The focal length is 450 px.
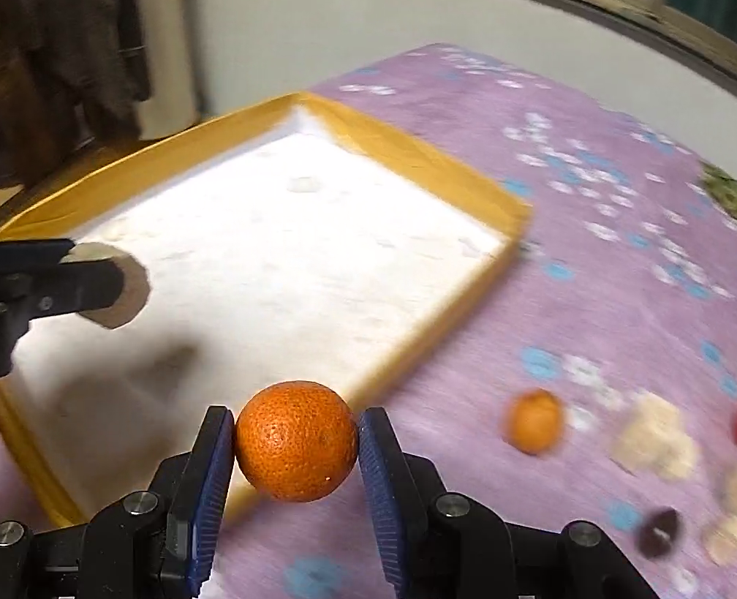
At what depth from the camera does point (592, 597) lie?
5.5 centimetres

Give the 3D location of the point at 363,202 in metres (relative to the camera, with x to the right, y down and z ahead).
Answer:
(-0.003, -0.071, 0.328)

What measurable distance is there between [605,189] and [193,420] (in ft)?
1.37

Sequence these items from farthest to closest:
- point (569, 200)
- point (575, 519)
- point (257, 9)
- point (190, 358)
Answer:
point (257, 9) → point (569, 200) → point (190, 358) → point (575, 519)

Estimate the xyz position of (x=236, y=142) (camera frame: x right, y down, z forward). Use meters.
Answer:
(-0.106, -0.131, 0.344)

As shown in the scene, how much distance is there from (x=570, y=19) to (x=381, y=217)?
112.2 cm

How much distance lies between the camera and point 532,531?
0.260 ft

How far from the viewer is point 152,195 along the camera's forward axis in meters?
0.30

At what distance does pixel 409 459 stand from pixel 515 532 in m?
0.03

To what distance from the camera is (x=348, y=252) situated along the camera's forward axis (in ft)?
0.96

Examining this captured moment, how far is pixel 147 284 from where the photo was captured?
17.2cm

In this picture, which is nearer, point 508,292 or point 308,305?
point 308,305

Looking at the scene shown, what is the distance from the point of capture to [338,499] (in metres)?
0.19

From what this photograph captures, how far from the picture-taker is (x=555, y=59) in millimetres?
1076

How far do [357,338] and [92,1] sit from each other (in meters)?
0.97

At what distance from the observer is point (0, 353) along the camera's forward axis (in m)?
0.08

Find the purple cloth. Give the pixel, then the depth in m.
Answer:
(624,291), 0.300 m

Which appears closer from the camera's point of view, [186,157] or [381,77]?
[186,157]
